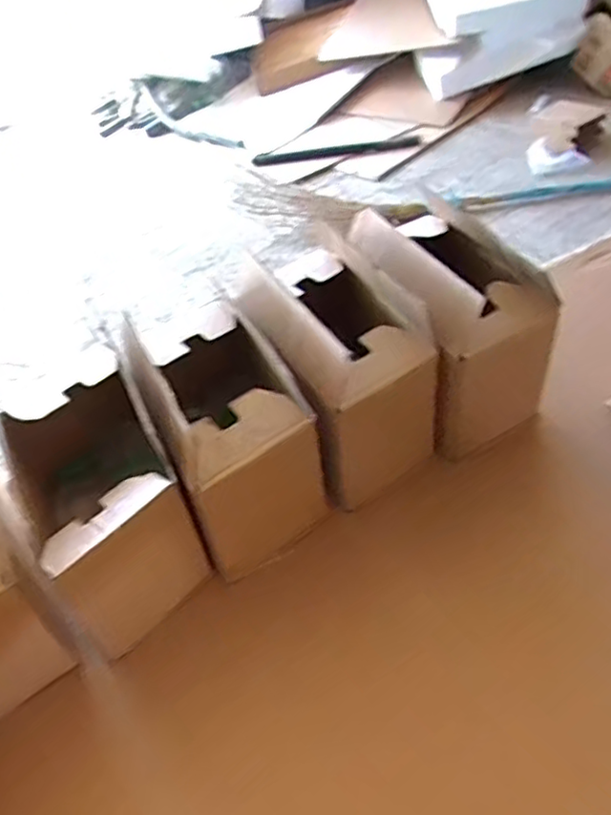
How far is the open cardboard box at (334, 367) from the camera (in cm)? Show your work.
Edge pixels: (247, 260), (368, 502)
Physical size ≈ 30.4 cm
Size in the image = √((368 − 247)² + (502 − 260)²) = 271 px
Focal length ≈ 660 px
Depth = focal length × physical size / size in the image = 660 × 30.4 / 271 = 74.0 cm
